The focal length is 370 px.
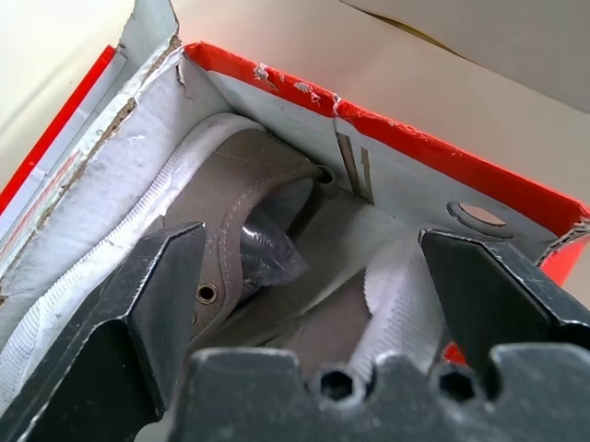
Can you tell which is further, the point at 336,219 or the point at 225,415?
the point at 336,219

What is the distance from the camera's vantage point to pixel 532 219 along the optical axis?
95mm

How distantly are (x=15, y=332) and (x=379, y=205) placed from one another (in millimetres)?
148

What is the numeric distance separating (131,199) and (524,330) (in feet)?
0.449

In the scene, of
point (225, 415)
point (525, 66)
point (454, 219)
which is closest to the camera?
point (225, 415)

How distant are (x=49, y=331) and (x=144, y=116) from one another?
86 millimetres

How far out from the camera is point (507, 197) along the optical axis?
0.315 feet

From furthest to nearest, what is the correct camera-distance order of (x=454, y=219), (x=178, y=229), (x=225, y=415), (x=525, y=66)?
(x=525, y=66), (x=454, y=219), (x=178, y=229), (x=225, y=415)

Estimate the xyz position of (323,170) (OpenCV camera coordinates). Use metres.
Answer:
(0.014, -0.022, 0.160)

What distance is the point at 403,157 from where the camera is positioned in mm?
111

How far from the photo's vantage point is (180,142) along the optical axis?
15.8 centimetres

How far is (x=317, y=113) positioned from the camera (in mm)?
122

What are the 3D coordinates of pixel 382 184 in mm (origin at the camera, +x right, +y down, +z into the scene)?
(35, -14, 138)

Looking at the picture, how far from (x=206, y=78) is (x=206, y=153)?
31mm

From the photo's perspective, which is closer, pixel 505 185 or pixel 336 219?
pixel 505 185

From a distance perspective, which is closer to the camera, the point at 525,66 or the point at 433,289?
the point at 433,289

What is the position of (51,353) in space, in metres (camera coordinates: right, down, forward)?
(-0.037, 0.020, 0.055)

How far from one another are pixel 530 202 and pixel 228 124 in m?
0.117

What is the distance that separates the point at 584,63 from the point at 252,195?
173 mm

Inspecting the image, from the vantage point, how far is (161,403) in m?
0.067

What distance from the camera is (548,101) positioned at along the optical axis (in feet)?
0.563

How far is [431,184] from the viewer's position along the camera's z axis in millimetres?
113

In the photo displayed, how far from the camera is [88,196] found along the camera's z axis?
0.132 metres
